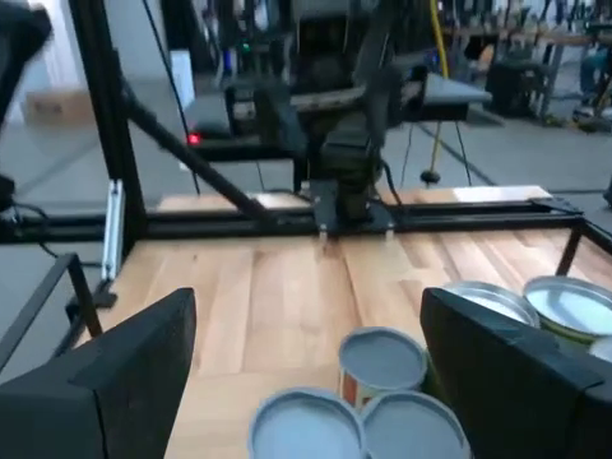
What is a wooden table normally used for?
Working on or holding things.
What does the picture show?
A robot gripper's black fingers face a wooden table with several round metal-topped cans, with black frames and robotic equipment behind it.
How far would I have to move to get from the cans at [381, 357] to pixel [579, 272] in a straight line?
roughly 429 mm
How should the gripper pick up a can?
Grip it firmly around its sides.
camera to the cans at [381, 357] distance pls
roughly 317 mm
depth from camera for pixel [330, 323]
roughly 495 mm
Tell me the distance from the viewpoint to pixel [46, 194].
roughly 2888 mm
